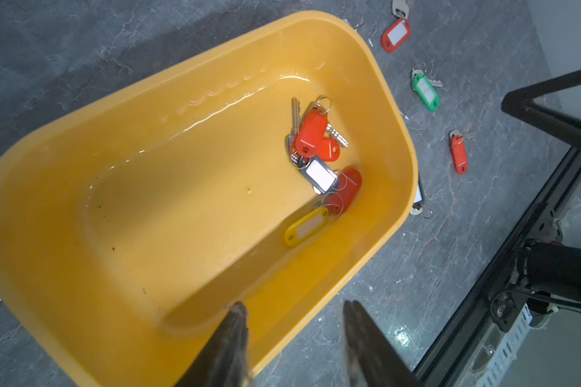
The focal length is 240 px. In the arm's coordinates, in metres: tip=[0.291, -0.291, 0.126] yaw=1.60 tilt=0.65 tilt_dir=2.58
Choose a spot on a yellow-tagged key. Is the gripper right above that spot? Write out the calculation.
Yellow-tagged key: at (315, 220)
Going straight down, the gripper lands at: (241, 248)
Offset right in the picture ≈ 0.067 m
Offset up in the picture ≈ 0.021 m
Picture right, in the arm's axes = (cos(yaw), sin(yaw)) = (cos(1.60), sin(1.60)) = (-0.029, 1.000)
Picture up, in the arm's axes = (-sin(yaw), cos(yaw)) = (-1.000, -0.029)
Move = offset right × picture right + offset up × picture up = 0.067 × (-0.029, 1.000) + 0.021 × (-1.000, -0.029) = (-0.023, 0.066) m
New position = tip + move = (0.291, -0.291) + (-0.023, 0.066) = (0.268, -0.225) m
Length of the move = √((-0.023)² + 0.066²) = 0.070 m
Lined up (within 0.02 m)? 0.070 ≥ 0.02, so no
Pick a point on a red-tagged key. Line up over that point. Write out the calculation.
Red-tagged key: at (313, 129)
Going straight down, the gripper lands at: (241, 248)
Offset right in the picture ≈ 0.062 m
Offset up in the picture ≈ 0.098 m
Picture right, in the arm's axes = (cos(yaw), sin(yaw)) = (cos(1.60), sin(1.60)) = (-0.029, 1.000)
Picture up, in the arm's axes = (-sin(yaw), cos(yaw)) = (-1.000, -0.029)
Move = offset right × picture right + offset up × picture up = 0.062 × (-0.029, 1.000) + 0.098 × (-1.000, -0.029) = (-0.100, 0.059) m
New position = tip + move = (0.291, -0.291) + (-0.100, 0.059) = (0.191, -0.232) m
Length of the move = √((-0.100)² + 0.059²) = 0.116 m
Lined up to begin with (within 0.02 m)? 0.116 ≥ 0.02, so no
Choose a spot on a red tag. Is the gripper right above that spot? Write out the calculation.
Red tag: at (395, 35)
Going straight down, the gripper lands at: (241, 248)
Offset right in the picture ≈ 0.174 m
Offset up in the picture ≈ 0.215 m
Picture right, in the arm's axes = (cos(yaw), sin(yaw)) = (cos(1.60), sin(1.60)) = (-0.029, 1.000)
Picture up, in the arm's axes = (-sin(yaw), cos(yaw)) = (-1.000, -0.029)
Move = offset right × picture right + offset up × picture up = 0.174 × (-0.029, 1.000) + 0.215 × (-1.000, -0.029) = (-0.220, 0.168) m
New position = tip + move = (0.291, -0.291) + (-0.220, 0.168) = (0.071, -0.123) m
Length of the move = √((-0.220)² + 0.168²) = 0.277 m
Lined up (within 0.02 m)? 0.277 ≥ 0.02, so no
